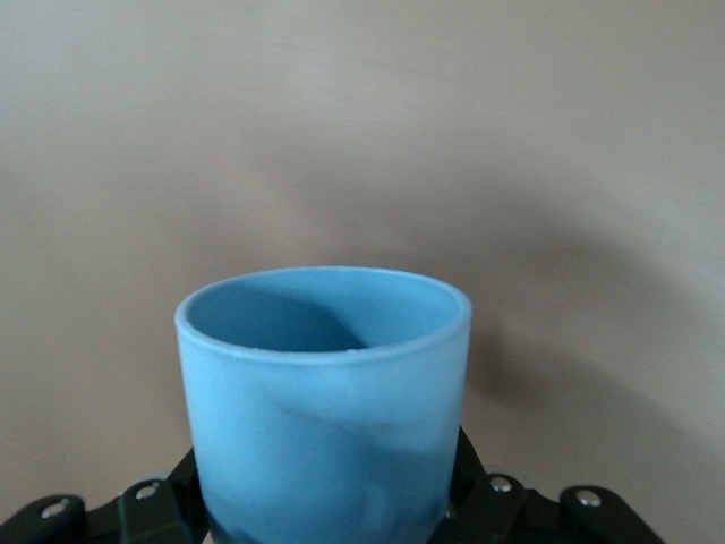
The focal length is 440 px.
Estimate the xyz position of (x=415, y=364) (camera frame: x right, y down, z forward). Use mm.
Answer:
(10, 18, 89)

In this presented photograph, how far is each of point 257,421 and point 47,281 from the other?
1.200 ft

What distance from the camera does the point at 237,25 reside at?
26.3 cm

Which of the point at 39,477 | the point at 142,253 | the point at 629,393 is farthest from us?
the point at 39,477

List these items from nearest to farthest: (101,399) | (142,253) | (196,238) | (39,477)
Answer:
(196,238), (142,253), (101,399), (39,477)

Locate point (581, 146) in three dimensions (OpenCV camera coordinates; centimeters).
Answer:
(8.7, -5.1, 17.6)

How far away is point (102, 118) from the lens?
1.069 feet

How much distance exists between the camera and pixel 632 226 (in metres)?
0.17

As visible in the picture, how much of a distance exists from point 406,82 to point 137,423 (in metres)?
0.28

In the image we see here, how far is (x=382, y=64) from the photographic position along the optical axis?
0.713ft

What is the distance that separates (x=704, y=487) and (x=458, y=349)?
0.13 meters

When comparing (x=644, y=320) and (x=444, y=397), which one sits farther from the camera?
(x=644, y=320)

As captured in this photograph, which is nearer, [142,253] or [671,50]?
[671,50]

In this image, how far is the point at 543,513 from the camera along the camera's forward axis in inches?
4.10

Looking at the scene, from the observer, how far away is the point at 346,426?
8.7 cm

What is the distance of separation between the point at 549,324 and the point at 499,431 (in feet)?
0.17

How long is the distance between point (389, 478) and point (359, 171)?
0.16 meters

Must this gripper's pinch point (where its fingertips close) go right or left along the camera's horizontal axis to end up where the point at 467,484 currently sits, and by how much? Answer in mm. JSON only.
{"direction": "right", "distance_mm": 38}

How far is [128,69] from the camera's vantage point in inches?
12.26

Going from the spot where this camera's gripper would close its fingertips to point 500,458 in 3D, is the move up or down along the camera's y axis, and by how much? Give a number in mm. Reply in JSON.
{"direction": "down", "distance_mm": 21}

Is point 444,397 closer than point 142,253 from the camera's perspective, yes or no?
Yes

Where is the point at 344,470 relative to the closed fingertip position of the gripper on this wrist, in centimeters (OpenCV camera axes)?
(0.7, -1.9, -7.4)

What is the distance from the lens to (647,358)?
16.5 centimetres

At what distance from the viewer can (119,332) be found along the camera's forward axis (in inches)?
12.38

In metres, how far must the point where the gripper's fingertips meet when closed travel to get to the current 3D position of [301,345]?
0.04

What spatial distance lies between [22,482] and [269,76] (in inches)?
15.72

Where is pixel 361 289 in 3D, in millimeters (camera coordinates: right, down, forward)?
(-1, 5, 150)
